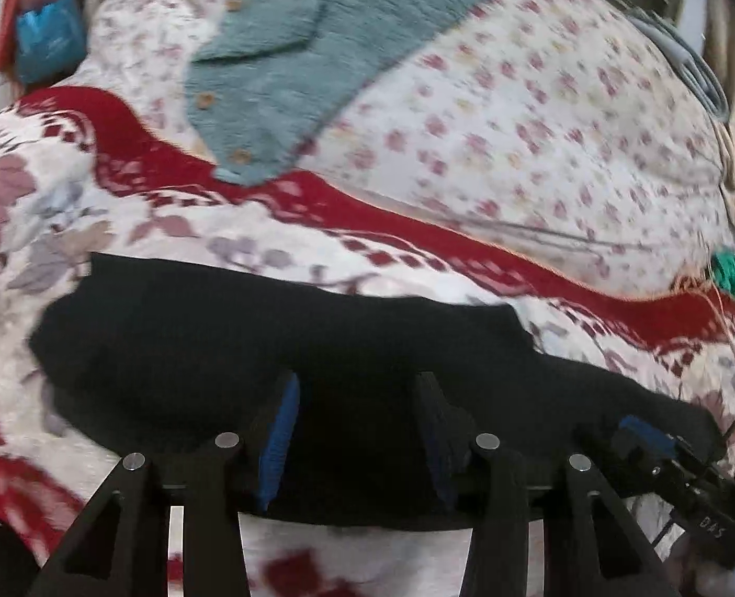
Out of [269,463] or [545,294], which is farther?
[545,294]

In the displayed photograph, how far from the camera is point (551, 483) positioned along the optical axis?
62 mm

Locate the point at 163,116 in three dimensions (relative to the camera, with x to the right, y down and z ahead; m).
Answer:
(-0.319, -0.292, 0.375)

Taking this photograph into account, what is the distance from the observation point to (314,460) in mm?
134

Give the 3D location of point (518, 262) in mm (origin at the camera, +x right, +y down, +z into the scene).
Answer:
(211, -51, 414)

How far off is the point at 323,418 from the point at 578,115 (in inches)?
22.19

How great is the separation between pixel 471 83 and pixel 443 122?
8.3cm

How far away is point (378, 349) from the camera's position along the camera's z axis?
17.1 centimetres

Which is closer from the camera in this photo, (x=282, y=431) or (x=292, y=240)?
(x=282, y=431)

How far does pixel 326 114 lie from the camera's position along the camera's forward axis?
36.3 cm

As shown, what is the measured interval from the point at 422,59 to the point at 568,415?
0.46 metres

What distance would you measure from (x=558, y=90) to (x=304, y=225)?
17.86 inches

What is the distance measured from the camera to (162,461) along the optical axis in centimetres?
6.5

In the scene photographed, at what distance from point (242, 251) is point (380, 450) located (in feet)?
0.62

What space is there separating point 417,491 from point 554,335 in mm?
232

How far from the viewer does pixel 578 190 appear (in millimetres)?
403

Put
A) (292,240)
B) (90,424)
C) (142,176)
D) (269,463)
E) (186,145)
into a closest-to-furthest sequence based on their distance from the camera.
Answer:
(269,463) < (90,424) < (292,240) < (142,176) < (186,145)

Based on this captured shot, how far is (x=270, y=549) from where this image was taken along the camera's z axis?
0.386 feet

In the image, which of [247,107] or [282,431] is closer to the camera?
[282,431]

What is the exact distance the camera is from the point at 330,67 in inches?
13.57

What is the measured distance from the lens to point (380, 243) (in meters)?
0.33

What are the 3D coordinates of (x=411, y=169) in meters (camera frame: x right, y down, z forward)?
(0.060, -0.171, 0.403)

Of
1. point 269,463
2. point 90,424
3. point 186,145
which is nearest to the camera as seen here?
point 269,463
